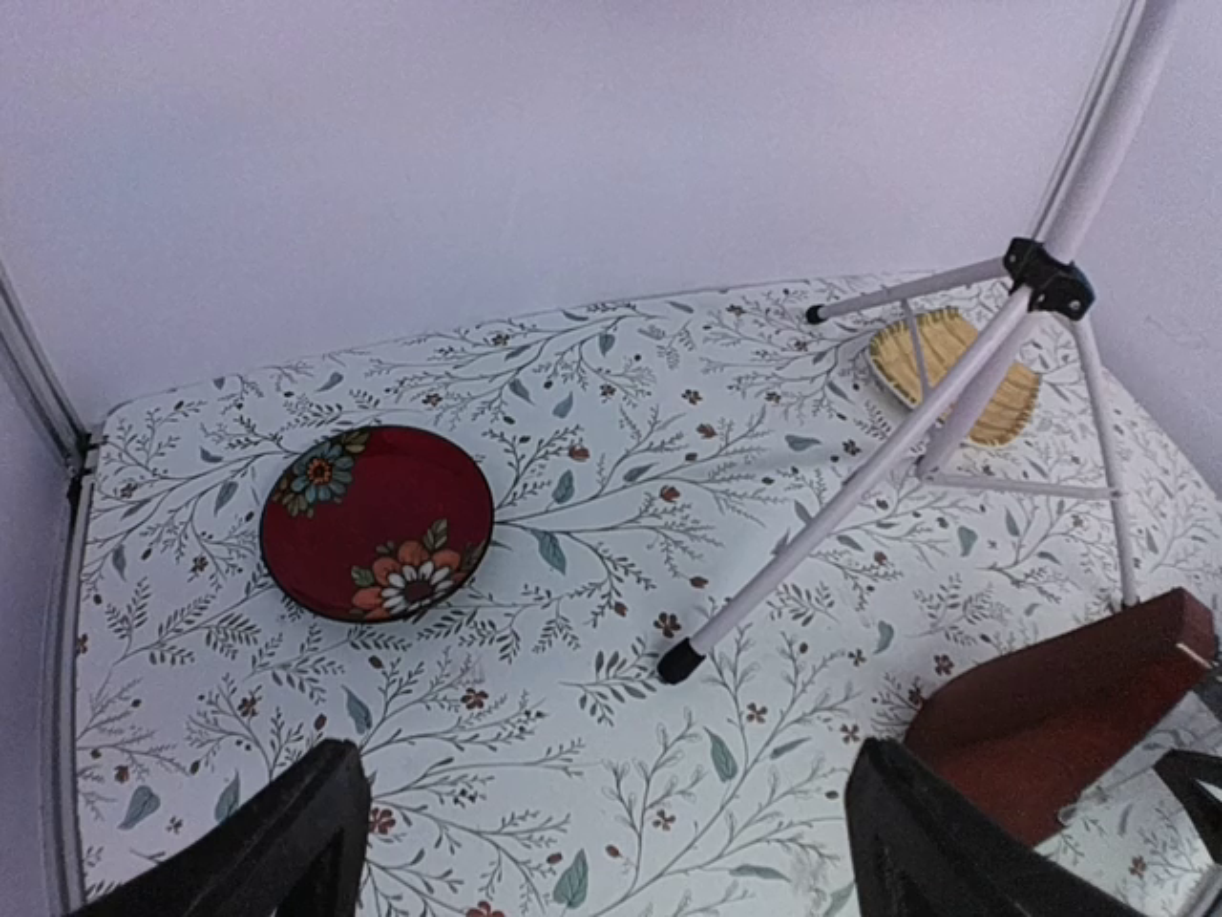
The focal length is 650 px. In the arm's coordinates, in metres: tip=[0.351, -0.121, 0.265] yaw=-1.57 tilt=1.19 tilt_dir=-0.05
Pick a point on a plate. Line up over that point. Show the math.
Plate: at (375, 526)
Spot straight below the gripper: (549, 890)
Offset right in the image ≈ -0.127 m
Offset up in the image ≈ 0.218 m
Image right, in the arm's axes = (cos(yaw), sin(yaw)) = (cos(-1.57), sin(-1.57)) = (0.001, -1.000)
Image up, in the arm's axes = (-sin(yaw), cos(yaw)) = (1.000, 0.001)
Move = offset right * image right + offset up * image up = -0.127 * (0.001, -1.000) + 0.218 * (1.000, 0.001) = (0.218, 0.127) m
Target = tip + move = (0.351, -0.121) + (0.218, 0.127) = (0.569, 0.006) m
Length of the move = sqrt(0.218^2 + 0.127^2) = 0.252 m
Lined up to begin with (within 0.02 m)? 0.252 >= 0.02, so no
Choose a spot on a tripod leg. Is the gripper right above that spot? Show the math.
Tripod leg: at (690, 654)
Spot straight below the gripper: (549, 890)
Offset right in the image ≈ 0.075 m
Offset up in the image ≈ 0.133 m
Image right, in the arm's axes = (cos(yaw), sin(yaw)) = (cos(-1.57), sin(-1.57)) = (0.001, -1.000)
Image up, in the arm's axes = (-sin(yaw), cos(yaw)) = (1.000, 0.001)
Move = offset right * image right + offset up * image up = 0.075 * (0.001, -1.000) + 0.133 * (1.000, 0.001) = (0.133, -0.075) m
Target = tip + move = (0.351, -0.121) + (0.133, -0.075) = (0.484, -0.196) m
Length of the move = sqrt(0.133^2 + (-0.075)^2) = 0.153 m
Lined up (within 0.02 m)? 0.153 >= 0.02, so no
